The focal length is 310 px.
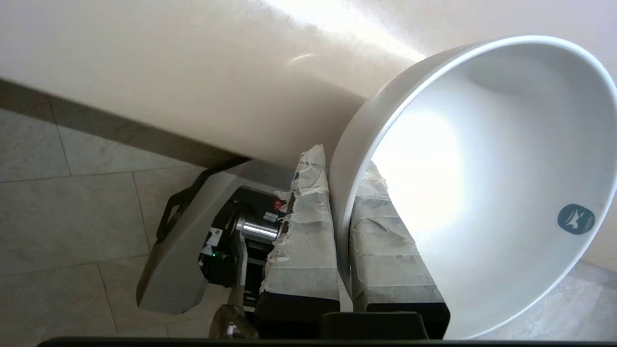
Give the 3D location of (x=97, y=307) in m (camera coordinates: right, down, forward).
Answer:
(-0.801, 0.503, 1.175)

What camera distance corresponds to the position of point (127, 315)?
1216 mm

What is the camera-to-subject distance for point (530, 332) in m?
1.673

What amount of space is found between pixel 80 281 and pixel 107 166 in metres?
0.456

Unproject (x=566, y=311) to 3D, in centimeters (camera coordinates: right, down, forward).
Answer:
(138.4, 73.8, 167.6)

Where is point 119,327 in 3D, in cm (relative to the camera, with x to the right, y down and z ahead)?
(-74.9, 60.4, 122.3)

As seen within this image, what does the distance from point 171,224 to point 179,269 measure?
0.137 metres

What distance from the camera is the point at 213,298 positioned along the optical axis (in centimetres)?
127.9

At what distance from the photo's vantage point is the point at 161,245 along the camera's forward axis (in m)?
0.940

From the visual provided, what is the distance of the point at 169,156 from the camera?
42.04 inches

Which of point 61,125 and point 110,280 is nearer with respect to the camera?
point 61,125

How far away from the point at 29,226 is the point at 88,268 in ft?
0.758

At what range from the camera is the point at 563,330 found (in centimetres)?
173.0

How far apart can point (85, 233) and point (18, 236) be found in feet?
0.633

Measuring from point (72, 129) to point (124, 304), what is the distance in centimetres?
67.9

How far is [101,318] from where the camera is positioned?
119.3 cm

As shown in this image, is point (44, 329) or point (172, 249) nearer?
point (172, 249)

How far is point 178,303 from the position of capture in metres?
0.984

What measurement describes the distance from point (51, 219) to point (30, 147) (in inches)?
9.72

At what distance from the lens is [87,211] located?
105.9cm

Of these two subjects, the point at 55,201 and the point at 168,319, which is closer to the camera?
the point at 55,201
